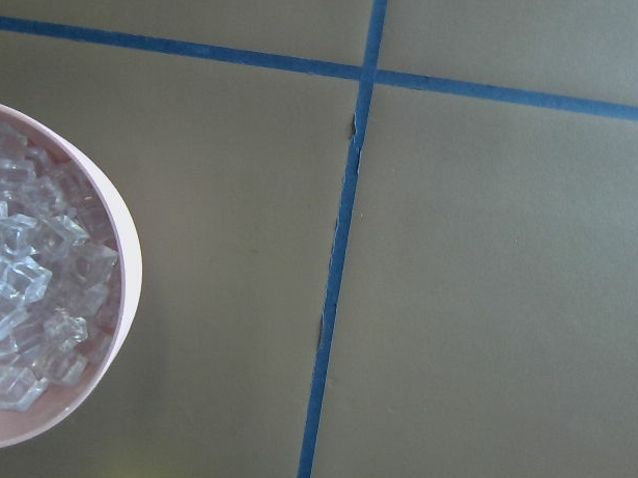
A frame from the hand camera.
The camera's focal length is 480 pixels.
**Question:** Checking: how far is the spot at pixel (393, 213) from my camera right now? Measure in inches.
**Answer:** 13.9 in

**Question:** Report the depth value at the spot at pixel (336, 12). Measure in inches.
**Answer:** 13.5 in

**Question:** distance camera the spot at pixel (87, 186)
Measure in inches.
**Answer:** 11.9 in

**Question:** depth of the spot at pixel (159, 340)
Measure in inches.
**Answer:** 14.4 in

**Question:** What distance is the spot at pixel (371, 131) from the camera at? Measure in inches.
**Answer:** 13.7 in

